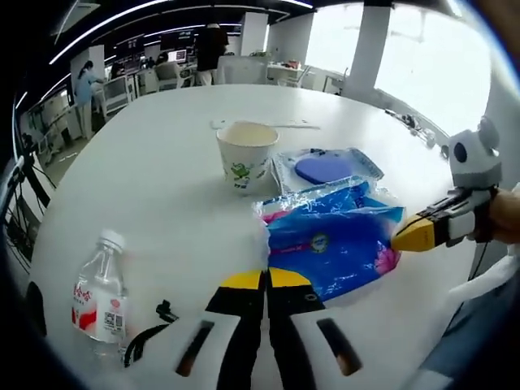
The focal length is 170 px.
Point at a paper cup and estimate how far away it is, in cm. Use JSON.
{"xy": [240, 146], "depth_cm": 17.3}
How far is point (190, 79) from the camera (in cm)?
215.1
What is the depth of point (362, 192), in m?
0.156
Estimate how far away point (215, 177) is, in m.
0.253
